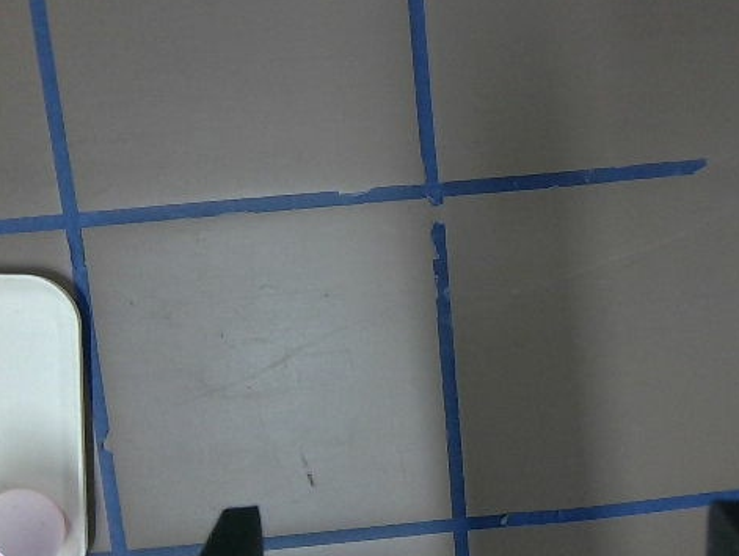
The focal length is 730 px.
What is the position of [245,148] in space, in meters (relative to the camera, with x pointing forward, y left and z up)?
(0.487, 0.081, 0.085)

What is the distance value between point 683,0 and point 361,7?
209 millimetres

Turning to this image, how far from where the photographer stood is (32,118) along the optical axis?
49.0cm

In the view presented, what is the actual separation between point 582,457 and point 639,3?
314mm

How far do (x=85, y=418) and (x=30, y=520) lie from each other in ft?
0.232

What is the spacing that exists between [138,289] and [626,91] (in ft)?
1.154

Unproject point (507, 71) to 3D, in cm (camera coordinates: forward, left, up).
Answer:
(47.0, -9.0, 13.5)

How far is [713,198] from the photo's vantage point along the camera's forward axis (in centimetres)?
48.0

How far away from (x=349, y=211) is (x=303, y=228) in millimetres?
33

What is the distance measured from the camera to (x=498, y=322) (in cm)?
50.3

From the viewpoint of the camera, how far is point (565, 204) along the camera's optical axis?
48.5 cm

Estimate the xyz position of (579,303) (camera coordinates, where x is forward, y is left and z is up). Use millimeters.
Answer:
(498, -145, -18)

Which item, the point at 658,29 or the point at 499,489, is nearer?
the point at 658,29

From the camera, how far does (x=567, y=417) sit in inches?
20.25

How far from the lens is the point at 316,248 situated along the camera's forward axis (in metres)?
0.499

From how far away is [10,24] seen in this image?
1.568ft

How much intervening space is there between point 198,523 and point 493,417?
0.224 metres

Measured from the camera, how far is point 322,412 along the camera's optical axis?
52.1 centimetres

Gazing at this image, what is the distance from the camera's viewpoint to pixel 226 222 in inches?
19.60

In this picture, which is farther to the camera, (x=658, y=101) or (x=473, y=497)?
(x=473, y=497)

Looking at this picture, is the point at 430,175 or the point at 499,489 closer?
the point at 430,175
